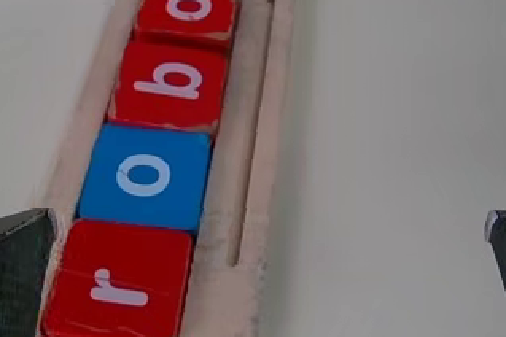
<question>Planning a pinch grasp on the blue block seen at (147, 174): how wide is it?</question>
<answer>Around 0.031 metres across.</answer>
<question>How far away from the viewer does the blue block seen at (147, 174) sit?</question>
<answer>0.171 metres or so.</answer>
